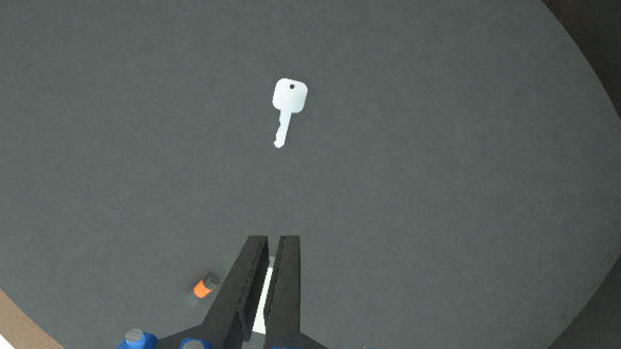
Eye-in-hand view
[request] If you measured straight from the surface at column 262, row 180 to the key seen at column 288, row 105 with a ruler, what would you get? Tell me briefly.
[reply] Straight line: 2.6 inches.
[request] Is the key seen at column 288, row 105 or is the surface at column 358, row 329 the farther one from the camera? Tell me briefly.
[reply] Probably the surface at column 358, row 329.
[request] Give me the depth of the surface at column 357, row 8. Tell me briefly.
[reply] Close to 7.6 inches.
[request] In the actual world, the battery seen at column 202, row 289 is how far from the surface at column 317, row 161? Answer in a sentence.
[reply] My estimate is 6.8 inches.
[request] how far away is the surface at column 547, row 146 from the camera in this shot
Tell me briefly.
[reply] Depth: 8.8 inches.
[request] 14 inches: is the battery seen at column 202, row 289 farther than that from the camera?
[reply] No.
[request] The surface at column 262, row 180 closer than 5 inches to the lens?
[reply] No.
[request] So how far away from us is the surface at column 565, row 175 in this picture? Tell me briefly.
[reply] About 9.1 inches from the camera.
